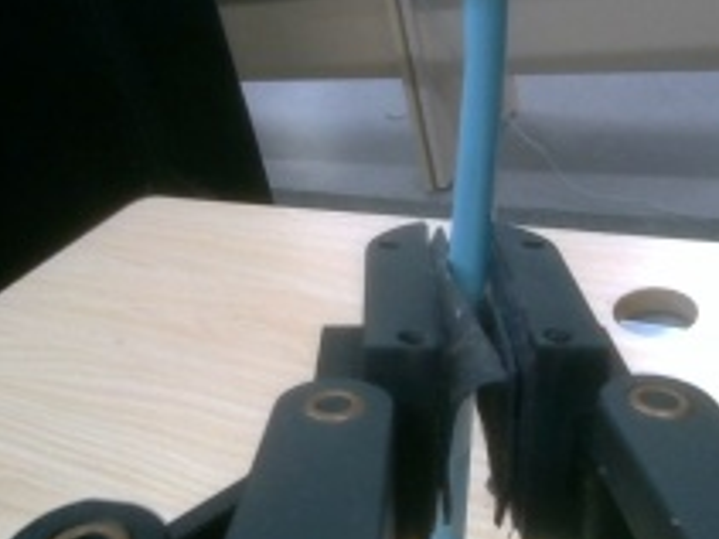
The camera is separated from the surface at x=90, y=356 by 21.8 in.
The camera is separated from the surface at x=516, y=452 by 3.1 in.
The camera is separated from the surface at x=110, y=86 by 59.4 in.
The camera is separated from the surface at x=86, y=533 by 2.3 in.
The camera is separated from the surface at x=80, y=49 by 58.2 in.
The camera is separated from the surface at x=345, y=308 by 20.9 in.
